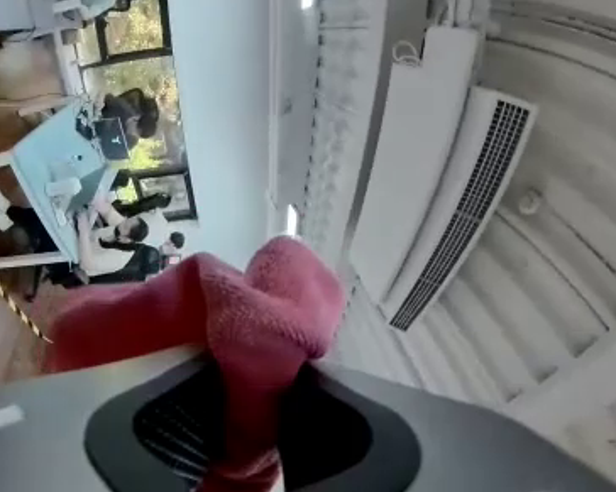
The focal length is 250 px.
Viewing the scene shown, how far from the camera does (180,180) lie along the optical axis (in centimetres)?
322.0

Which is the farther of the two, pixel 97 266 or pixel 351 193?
pixel 351 193

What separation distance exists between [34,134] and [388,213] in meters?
2.01

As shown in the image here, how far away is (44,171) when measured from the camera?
0.87m

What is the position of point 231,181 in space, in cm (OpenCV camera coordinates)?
(-106.9, -90.1, 337.4)

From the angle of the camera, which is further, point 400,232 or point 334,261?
point 334,261

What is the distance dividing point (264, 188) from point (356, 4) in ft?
8.47

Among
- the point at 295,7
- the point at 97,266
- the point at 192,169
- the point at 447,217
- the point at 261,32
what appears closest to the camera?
the point at 447,217

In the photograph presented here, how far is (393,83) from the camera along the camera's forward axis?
44.88 inches

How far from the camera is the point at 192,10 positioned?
1810 mm

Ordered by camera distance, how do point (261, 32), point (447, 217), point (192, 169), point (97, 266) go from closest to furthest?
point (447, 217), point (97, 266), point (261, 32), point (192, 169)

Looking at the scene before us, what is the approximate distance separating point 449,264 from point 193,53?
3032 millimetres

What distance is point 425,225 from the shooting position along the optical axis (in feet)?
4.21

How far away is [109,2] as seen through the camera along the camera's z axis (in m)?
1.04

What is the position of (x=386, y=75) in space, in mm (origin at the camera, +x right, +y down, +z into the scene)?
(490, -963, 1282)

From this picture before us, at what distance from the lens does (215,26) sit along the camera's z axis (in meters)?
2.00

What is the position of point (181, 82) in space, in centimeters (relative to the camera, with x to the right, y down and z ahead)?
(-138.0, -186.1, 228.7)

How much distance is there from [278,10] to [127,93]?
1.66 meters

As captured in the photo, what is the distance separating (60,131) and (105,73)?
1.86 meters

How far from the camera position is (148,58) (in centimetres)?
205.7

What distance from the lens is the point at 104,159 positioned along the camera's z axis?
155.7 centimetres

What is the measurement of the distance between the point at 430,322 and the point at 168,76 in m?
3.51

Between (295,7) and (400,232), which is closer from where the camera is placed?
(400,232)
